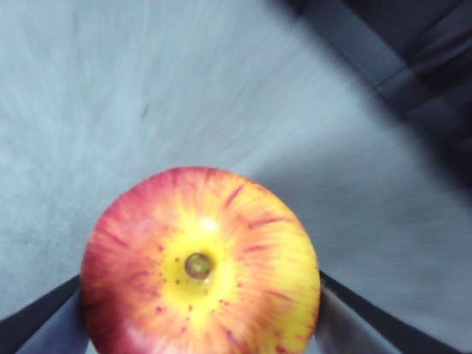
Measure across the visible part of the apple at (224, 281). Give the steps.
True span ≈ 6.6 cm
Endpoints: (81, 293), (318, 274)
Span in the image = √((318 − 81)² + (293 − 274)²) = 238 px
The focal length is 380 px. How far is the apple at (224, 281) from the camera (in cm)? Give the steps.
Depth = focal length × true span ÷ span in the image = 380 × 6.6 ÷ 238 = 10.5 cm
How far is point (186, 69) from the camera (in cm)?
23.8
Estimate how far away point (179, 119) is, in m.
0.234
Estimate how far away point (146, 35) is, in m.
0.241
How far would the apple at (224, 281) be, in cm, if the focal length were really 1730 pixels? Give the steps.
Depth = focal length × true span ÷ span in the image = 1730 × 6.6 ÷ 238 = 48.0 cm
